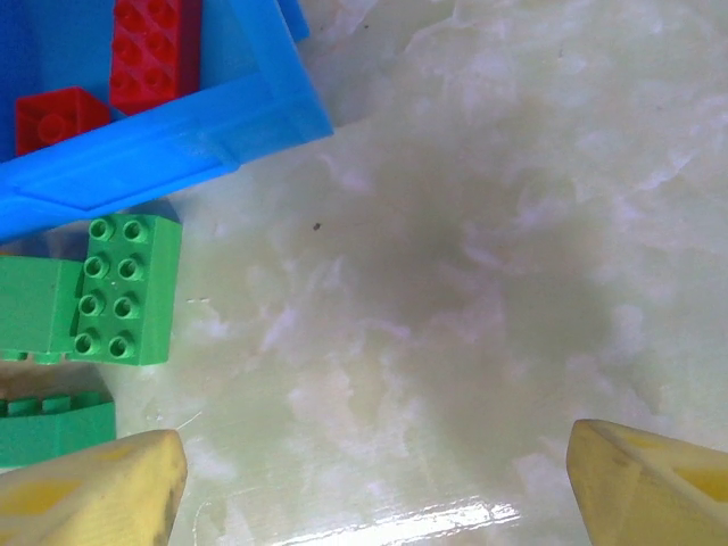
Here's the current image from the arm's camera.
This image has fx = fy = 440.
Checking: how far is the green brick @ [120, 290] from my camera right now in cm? 18.4
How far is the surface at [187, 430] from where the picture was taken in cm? 19.3
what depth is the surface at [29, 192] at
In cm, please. 15.9
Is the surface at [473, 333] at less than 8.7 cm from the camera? no
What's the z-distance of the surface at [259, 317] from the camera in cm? 19.4
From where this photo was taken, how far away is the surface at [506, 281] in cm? 17.9
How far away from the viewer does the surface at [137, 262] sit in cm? 18.0
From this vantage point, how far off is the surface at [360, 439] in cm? 18.2
